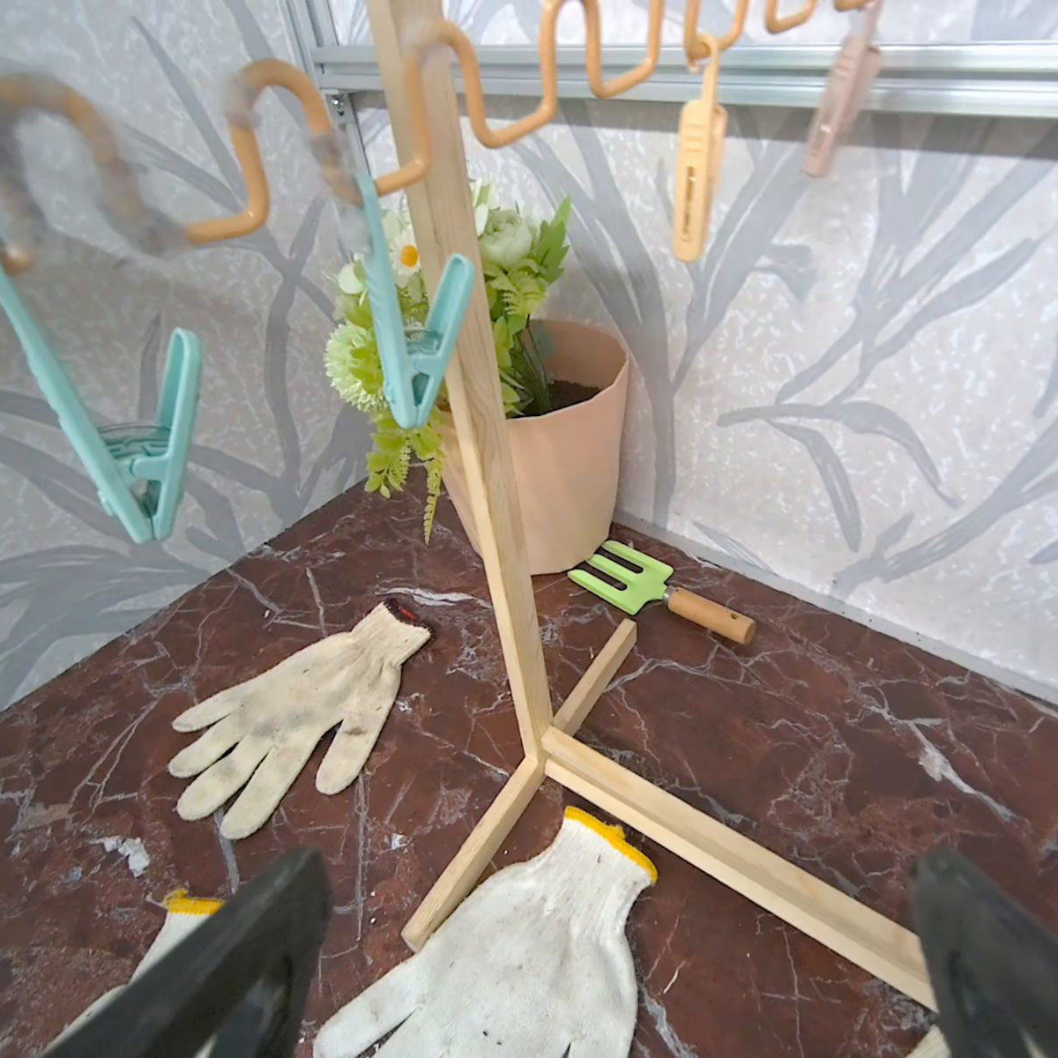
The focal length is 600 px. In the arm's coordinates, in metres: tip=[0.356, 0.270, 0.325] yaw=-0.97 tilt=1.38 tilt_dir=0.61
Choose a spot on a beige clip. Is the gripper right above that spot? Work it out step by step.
Beige clip: at (853, 75)
Going straight down, the gripper lands: below the image
Error right in the image ~ 0.138 m
Error up in the image ~ 0.372 m
Image right, in the arm's axes = (cos(yaw), sin(yaw)) = (cos(-0.97), sin(-0.97)) = (0.565, -0.825)
Image up, in the arm's axes = (-sin(yaw), cos(yaw)) = (0.825, 0.565)
Move = error right * image right + error up * image up = 0.138 * (0.565, -0.825) + 0.372 * (0.825, 0.565) = (0.385, 0.096) m
Target = tip + move = (0.356, 0.270) + (0.385, 0.096) = (0.741, 0.366) m
Length of the move = sqrt(0.385**2 + 0.096**2) = 0.397 m
Lined up (within 0.02 m)? 0.397 >= 0.02, so no
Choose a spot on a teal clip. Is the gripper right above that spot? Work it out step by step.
Teal clip: at (417, 361)
Going straight down, the gripper lands: below the image
Error right in the image ~ -0.060 m
Error up in the image ~ 0.127 m
Image right, in the arm's axes = (cos(yaw), sin(yaw)) = (cos(-0.97), sin(-0.97)) = (0.565, -0.825)
Image up, in the arm's axes = (-sin(yaw), cos(yaw)) = (0.825, 0.565)
Move = error right * image right + error up * image up = -0.060 * (0.565, -0.825) + 0.127 * (0.825, 0.565) = (0.071, 0.121) m
Target = tip + move = (0.356, 0.270) + (0.071, 0.121) = (0.427, 0.391) m
Length of the move = sqrt(0.071**2 + 0.121**2) = 0.140 m
Lined up (within 0.02 m)? 0.140 >= 0.02, so no
